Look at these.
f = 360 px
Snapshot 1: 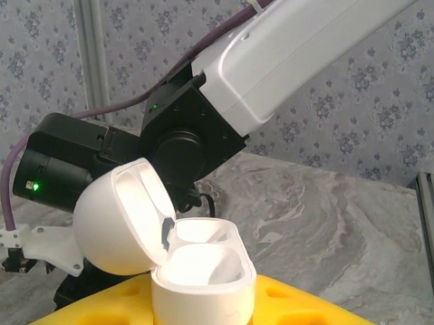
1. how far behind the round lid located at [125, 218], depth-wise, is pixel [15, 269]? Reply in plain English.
Something like 24.2 centimetres.
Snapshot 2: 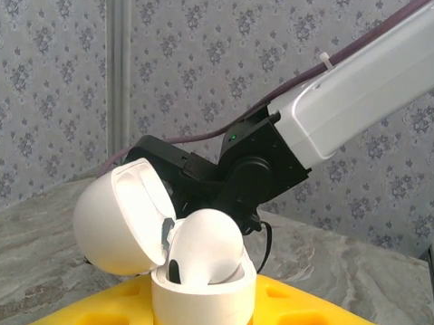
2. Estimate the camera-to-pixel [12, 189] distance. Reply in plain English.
Estimated at 66.5 centimetres.
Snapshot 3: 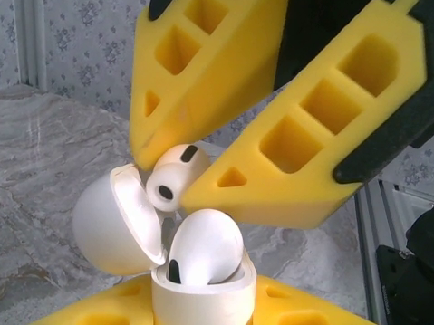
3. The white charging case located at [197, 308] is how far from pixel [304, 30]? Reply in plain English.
Roughly 9.2 centimetres in a straight line.
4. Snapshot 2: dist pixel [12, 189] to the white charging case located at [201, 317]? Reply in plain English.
approx 72.1 centimetres
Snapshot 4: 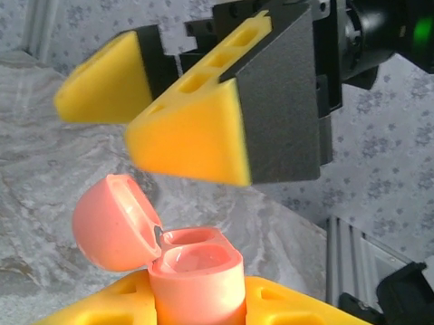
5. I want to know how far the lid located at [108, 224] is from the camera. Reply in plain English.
Roughly 7.0 centimetres from the viewpoint.
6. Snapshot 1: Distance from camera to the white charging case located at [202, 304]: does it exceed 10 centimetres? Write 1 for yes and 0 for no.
0
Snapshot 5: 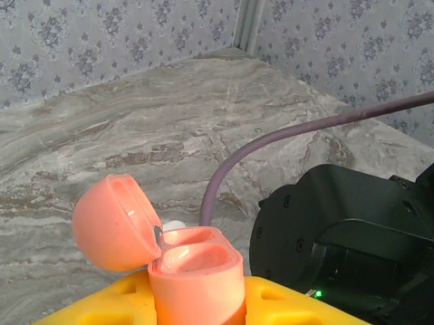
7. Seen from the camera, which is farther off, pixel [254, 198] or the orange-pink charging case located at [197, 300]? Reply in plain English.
My answer is pixel [254, 198].
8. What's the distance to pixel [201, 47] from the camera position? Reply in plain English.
Roughly 83.2 centimetres from the viewpoint.
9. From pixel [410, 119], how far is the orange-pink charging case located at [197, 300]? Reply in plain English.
Looks like 77.0 centimetres.
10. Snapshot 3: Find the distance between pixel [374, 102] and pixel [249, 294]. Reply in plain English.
Looks like 4.5 centimetres.
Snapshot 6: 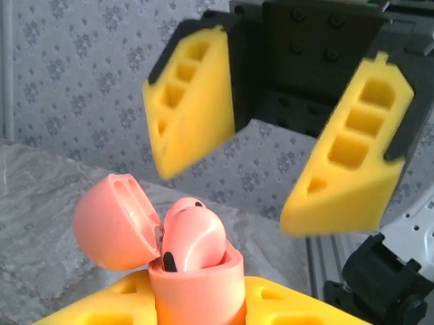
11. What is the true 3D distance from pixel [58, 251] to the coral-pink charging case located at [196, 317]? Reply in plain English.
Around 48.8 centimetres, point to point.
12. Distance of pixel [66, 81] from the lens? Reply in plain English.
Its depth is about 75.0 centimetres.
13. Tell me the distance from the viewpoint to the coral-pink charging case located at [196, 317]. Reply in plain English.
About 7.0 centimetres.
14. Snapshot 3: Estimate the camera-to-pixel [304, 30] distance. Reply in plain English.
About 11.6 centimetres from the camera.
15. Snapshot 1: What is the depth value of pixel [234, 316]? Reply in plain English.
Estimated at 6.4 centimetres.
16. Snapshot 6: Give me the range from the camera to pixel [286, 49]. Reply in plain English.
About 16.4 centimetres.
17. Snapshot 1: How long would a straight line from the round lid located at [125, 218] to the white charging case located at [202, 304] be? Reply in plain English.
That's roughly 2.0 centimetres.
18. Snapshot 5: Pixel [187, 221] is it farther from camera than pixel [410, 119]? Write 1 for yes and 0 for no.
0
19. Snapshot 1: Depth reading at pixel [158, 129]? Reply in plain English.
Looks like 23.7 centimetres.
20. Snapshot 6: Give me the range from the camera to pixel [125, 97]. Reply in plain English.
Maybe 74.3 centimetres.
